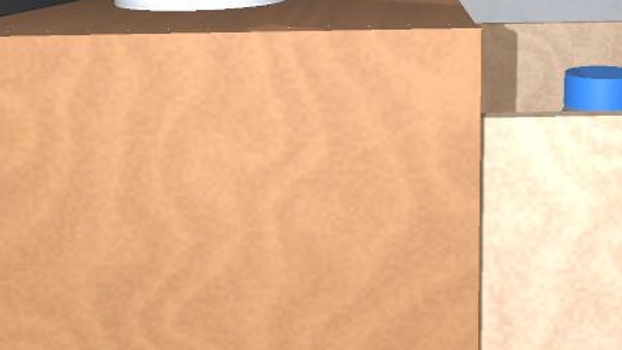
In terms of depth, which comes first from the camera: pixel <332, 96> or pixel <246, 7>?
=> pixel <332, 96>
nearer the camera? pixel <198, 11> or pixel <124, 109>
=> pixel <124, 109>
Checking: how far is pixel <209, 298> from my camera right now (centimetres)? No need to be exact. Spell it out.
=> thirty-three centimetres
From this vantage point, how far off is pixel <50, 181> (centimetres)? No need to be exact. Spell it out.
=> thirty-two centimetres
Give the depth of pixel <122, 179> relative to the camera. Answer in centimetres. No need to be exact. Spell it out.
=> thirty-two centimetres
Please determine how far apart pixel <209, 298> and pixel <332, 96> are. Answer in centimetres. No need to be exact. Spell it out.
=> eight centimetres
